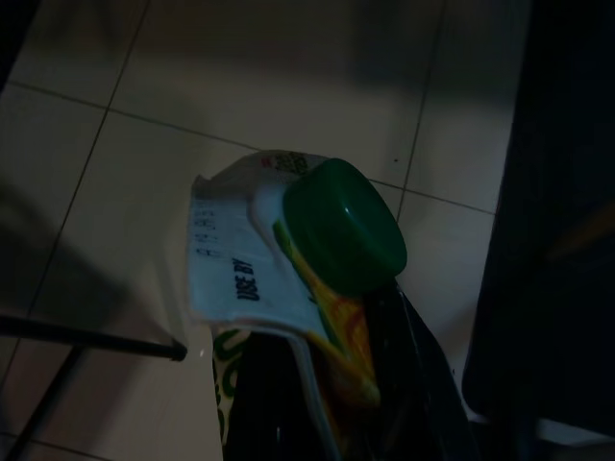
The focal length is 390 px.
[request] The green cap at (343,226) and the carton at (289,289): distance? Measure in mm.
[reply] 14 millimetres
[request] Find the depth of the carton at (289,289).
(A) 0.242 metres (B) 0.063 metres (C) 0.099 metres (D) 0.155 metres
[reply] B
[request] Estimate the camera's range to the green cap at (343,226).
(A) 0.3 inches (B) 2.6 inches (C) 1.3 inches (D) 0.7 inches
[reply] B
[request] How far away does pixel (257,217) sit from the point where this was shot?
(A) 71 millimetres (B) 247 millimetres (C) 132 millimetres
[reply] A
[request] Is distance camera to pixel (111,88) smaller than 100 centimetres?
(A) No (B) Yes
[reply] B
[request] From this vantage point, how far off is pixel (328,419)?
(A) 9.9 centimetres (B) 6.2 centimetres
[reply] B
